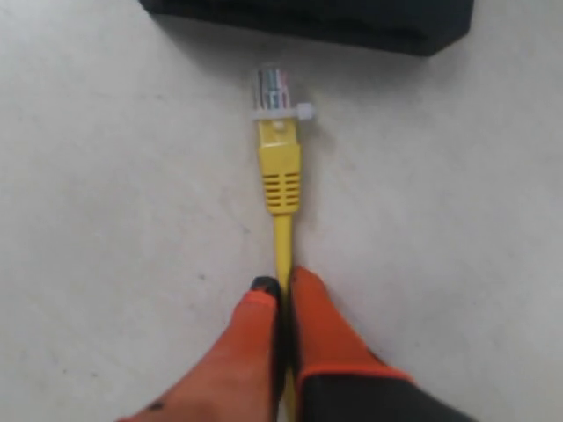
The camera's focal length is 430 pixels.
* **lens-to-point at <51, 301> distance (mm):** 124
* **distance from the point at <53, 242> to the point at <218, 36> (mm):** 75
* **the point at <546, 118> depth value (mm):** 134
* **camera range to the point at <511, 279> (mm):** 136
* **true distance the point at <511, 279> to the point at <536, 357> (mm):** 27
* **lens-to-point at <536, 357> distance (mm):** 138
